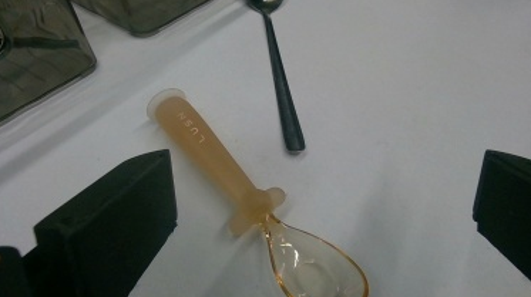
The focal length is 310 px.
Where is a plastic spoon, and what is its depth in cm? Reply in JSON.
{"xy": [319, 277], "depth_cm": 12.6}
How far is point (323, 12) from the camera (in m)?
0.254
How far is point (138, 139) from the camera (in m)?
0.156
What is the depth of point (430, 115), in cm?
19.3
